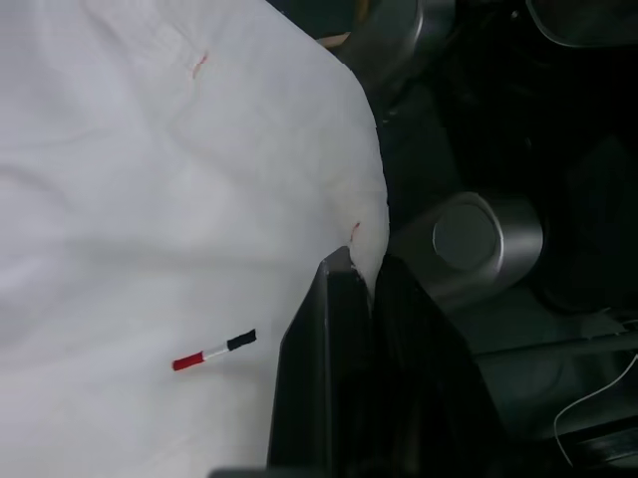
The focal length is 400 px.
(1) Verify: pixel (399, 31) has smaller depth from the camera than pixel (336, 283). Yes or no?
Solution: no
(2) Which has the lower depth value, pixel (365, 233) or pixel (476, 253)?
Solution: pixel (365, 233)
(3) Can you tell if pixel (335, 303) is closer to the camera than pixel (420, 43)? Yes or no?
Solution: yes
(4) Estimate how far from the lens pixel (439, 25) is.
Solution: about 13.6 in
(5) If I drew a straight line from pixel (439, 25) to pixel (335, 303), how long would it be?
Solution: about 14.1 in
